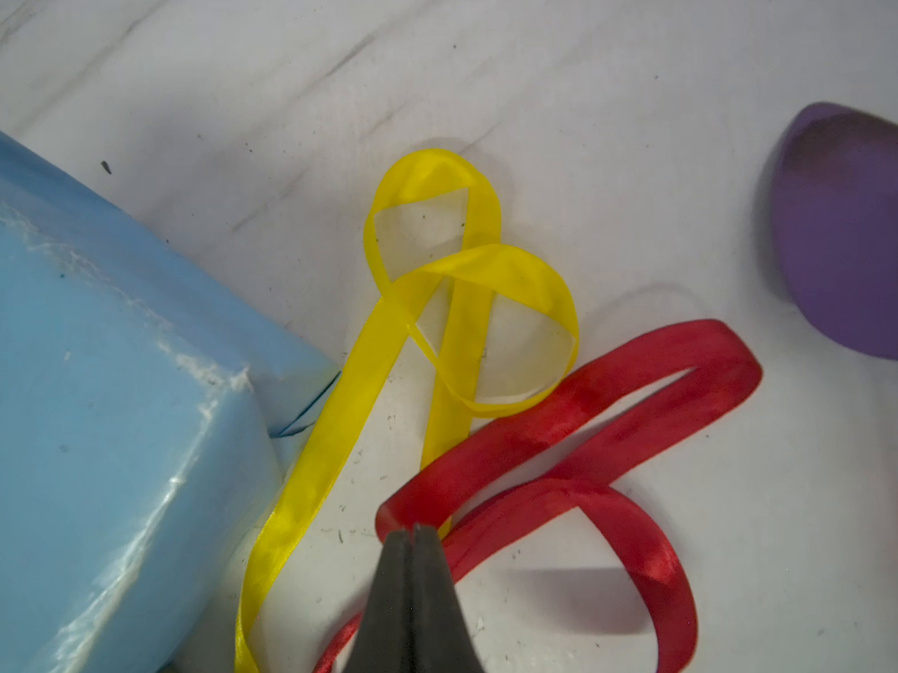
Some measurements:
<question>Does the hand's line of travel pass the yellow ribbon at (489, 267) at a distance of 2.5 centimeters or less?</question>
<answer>no</answer>
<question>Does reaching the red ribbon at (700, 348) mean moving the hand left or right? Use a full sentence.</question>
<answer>The lateral correction needed for the red ribbon at (700, 348) is to the right.</answer>
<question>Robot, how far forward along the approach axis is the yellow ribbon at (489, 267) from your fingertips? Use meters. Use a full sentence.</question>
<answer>In the pointing direction, the distance still to close between the jaws and the yellow ribbon at (489, 267) is 0.097 meters.</answer>
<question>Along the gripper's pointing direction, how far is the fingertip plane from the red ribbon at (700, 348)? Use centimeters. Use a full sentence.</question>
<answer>Ignoring sideways offset, the red ribbon at (700, 348) is ahead of the fingertips along the approach axis by 7.7 centimeters.</answer>
